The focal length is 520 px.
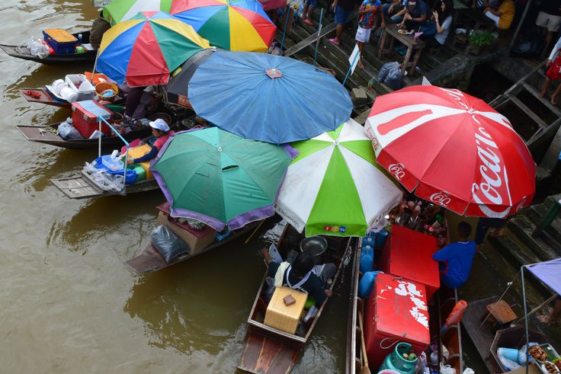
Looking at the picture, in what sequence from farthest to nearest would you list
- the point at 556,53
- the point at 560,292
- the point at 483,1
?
the point at 483,1 → the point at 556,53 → the point at 560,292

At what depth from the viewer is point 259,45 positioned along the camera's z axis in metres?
11.1

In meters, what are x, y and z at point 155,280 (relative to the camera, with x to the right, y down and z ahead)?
(-2.02, 1.51, 8.46)

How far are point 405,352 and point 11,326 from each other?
5578 millimetres

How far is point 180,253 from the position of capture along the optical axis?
8.24 m

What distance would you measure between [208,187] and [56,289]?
3039 millimetres

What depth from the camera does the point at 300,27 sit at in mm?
14422

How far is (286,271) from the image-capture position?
755 centimetres

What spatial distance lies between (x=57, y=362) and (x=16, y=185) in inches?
150

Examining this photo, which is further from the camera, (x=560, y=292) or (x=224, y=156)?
(x=224, y=156)

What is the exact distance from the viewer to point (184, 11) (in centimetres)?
1103

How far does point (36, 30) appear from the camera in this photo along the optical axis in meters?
14.0

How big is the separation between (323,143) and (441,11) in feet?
18.1

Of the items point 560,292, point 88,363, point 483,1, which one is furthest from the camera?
point 483,1

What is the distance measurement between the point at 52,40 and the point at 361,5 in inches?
287

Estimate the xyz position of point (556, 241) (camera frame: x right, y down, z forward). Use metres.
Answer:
(4.71, 0.92, 8.99)

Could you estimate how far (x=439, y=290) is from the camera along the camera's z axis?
8481mm

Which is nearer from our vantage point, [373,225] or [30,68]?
[373,225]

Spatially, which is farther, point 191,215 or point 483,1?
point 483,1

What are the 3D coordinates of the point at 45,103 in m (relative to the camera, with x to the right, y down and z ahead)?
(-4.68, -1.67, 10.33)

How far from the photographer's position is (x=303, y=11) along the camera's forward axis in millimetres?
14207

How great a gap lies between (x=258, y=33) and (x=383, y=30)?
2.94 metres

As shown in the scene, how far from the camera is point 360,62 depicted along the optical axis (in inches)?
490
